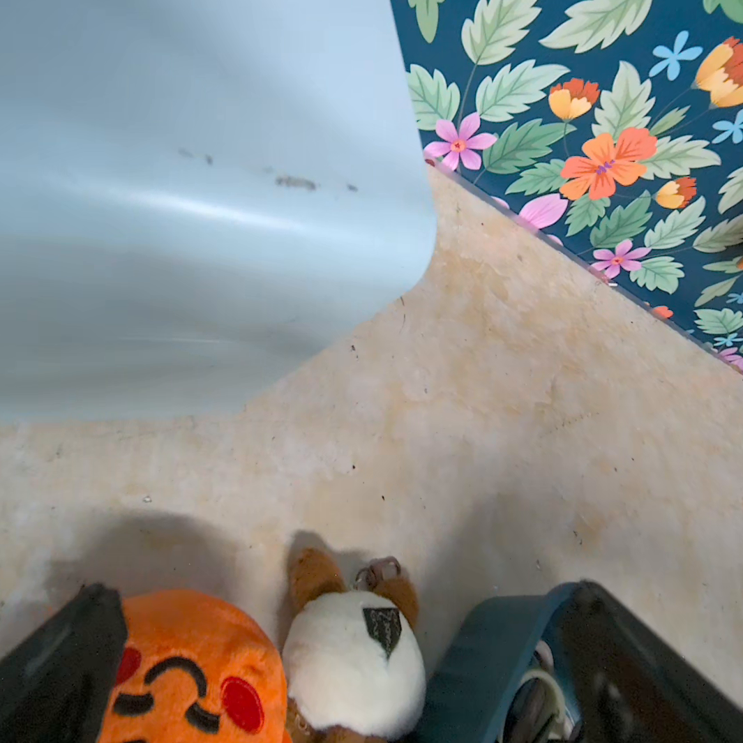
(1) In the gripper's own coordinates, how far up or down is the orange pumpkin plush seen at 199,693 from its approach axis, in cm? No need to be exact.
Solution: Shift 8 cm down.
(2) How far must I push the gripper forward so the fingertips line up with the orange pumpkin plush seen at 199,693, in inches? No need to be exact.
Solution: It's 1 in.
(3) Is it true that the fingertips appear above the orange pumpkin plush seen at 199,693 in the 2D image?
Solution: Yes.
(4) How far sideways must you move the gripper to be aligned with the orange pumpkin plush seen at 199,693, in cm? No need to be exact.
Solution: Should be 5 cm left.
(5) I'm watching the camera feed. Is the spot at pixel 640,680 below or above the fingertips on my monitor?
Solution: In the picture, the spot at pixel 640,680 is below the fingertips.
